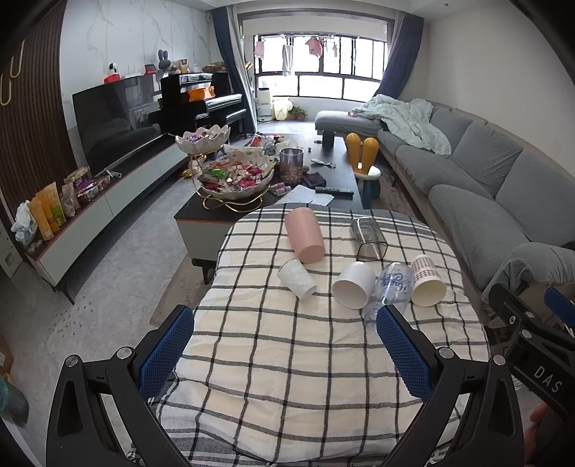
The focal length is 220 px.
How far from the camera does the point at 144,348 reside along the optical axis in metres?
0.066

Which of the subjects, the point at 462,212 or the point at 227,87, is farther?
the point at 227,87

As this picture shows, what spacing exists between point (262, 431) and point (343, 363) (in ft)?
0.526

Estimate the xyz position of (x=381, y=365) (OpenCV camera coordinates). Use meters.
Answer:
(0.153, 0.191, 0.287)

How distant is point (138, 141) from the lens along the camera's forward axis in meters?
1.588

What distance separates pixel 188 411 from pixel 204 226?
24.24 inches

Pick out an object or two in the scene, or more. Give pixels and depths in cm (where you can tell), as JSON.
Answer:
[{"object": "clear printed plastic cup", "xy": [390, 287]}, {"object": "small white ribbed cup", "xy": [296, 278], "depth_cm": 37.7}, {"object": "pink cup", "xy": [305, 236], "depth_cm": 43.4}, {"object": "clear dark-rimmed glass", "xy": [368, 239]}, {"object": "patterned paper cup", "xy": [426, 281], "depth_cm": 33.0}, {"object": "dark coffee table", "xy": [337, 161], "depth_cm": 114.4}]

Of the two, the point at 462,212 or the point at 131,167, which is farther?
the point at 131,167

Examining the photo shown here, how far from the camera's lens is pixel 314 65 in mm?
3289

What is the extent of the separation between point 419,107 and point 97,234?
3322mm

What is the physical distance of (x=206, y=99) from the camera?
1884mm

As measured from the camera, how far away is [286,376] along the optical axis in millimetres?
284

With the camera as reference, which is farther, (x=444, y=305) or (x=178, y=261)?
(x=178, y=261)

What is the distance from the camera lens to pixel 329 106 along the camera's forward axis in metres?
3.858

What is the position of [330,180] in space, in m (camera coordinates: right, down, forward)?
(0.201, -0.287, 0.942)

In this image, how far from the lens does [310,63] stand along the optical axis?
3.246 m

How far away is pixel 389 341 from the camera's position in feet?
0.297

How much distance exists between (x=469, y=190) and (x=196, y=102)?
99.72 inches
